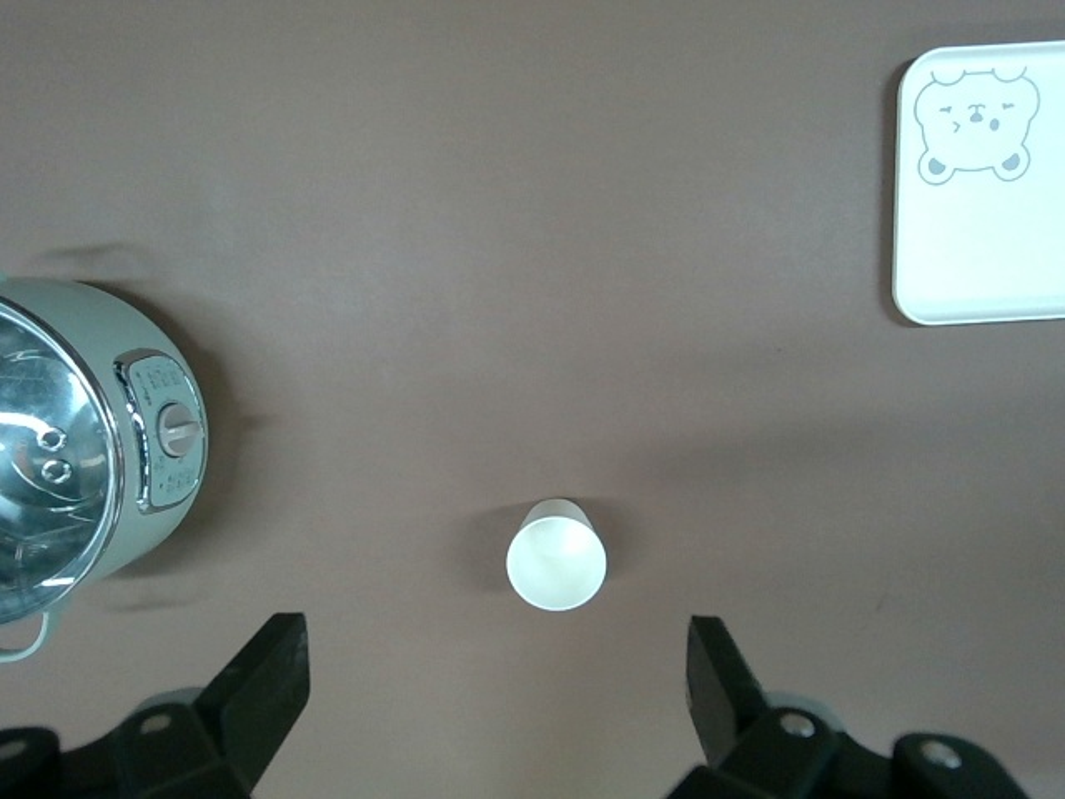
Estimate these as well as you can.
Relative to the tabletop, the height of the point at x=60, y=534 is 3.8 in.
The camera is 21.9 in above the tabletop.
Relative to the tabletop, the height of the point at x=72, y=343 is 4.8 in.
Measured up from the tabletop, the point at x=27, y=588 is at 4.6 in.
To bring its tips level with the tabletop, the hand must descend 15.9 in.
